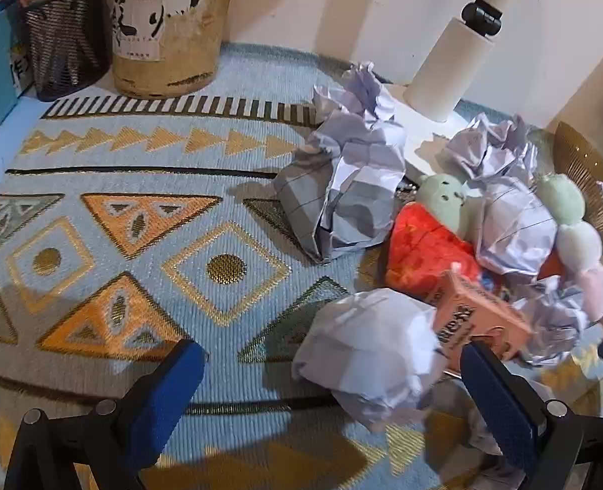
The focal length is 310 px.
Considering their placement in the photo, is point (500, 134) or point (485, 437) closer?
point (485, 437)

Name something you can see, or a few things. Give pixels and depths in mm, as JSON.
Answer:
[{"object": "orange box", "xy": [473, 315], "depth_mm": 111}, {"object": "white pole", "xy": [458, 55], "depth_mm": 187}, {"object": "red wrapper", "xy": [426, 250], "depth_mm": 137}, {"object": "patterned rug", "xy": [123, 240], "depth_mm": 129}]

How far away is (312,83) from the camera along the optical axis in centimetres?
24.9

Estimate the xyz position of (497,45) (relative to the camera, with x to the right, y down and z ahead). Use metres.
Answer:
(0.210, -0.225, 0.231)

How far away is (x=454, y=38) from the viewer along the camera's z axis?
0.595ft

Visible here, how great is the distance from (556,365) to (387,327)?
176mm

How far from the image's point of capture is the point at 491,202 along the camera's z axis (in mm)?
146

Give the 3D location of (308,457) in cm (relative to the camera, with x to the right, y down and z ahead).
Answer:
(0.1, 8.3, 9.9)

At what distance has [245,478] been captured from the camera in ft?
0.290

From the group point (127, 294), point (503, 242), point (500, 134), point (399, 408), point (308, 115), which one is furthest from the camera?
point (308, 115)

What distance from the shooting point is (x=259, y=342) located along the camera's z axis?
121 mm

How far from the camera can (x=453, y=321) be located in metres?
0.114

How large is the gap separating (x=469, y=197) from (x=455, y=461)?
150 millimetres

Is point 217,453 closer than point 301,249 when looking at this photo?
Yes

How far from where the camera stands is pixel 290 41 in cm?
24.4

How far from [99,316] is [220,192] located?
0.088 m

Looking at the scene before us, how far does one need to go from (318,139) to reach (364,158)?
0.124 ft

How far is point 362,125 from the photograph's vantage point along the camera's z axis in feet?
0.425
